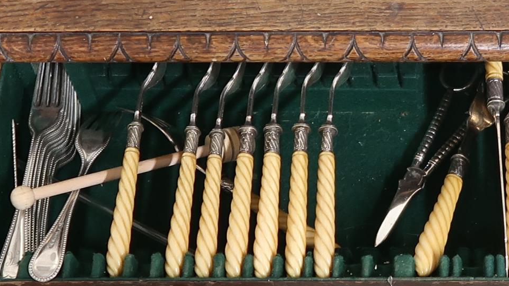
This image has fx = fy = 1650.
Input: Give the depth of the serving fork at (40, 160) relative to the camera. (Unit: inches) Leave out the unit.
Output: 42.1
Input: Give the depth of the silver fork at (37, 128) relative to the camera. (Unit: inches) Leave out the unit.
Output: 42.3
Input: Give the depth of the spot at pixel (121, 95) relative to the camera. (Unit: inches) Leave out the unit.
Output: 45.3
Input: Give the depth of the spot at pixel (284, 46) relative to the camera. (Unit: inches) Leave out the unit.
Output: 36.4
